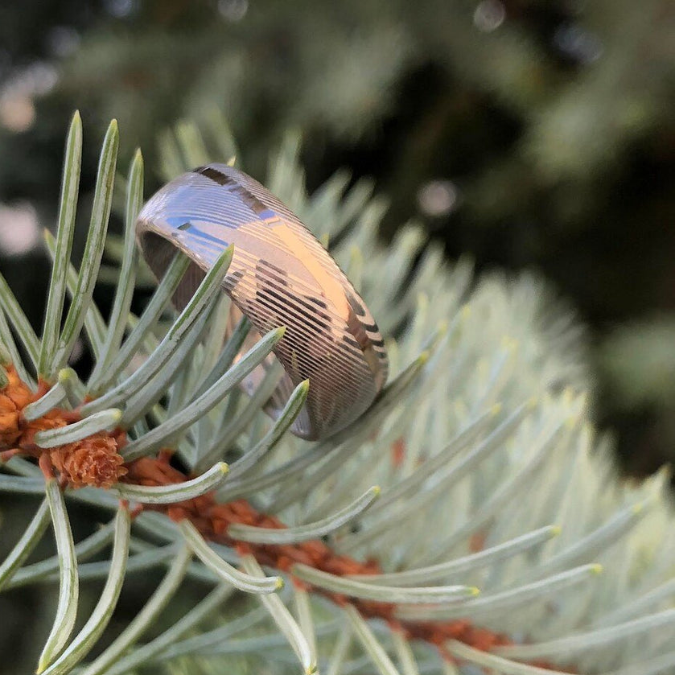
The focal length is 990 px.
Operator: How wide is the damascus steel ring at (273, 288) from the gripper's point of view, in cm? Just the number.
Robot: 0.8
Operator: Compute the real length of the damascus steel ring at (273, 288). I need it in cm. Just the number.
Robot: 2.1
